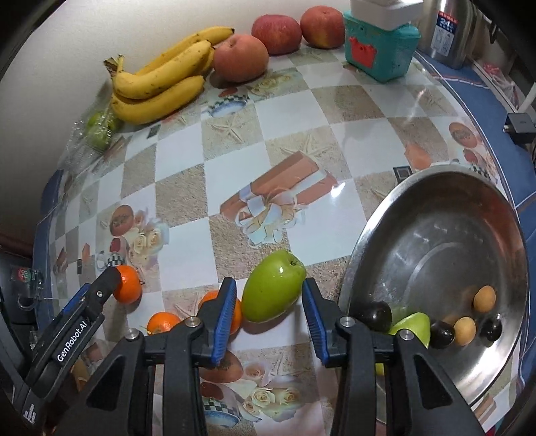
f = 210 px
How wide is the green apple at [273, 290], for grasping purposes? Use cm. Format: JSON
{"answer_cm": 3.6}
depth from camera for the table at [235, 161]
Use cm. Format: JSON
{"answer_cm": 19.3}
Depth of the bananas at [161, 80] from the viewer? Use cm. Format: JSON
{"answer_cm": 19.0}
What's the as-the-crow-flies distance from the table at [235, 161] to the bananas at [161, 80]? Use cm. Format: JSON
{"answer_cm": 16.8}
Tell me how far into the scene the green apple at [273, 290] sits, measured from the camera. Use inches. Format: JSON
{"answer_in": 5.1}
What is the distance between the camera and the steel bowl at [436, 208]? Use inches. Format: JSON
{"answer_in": 5.4}
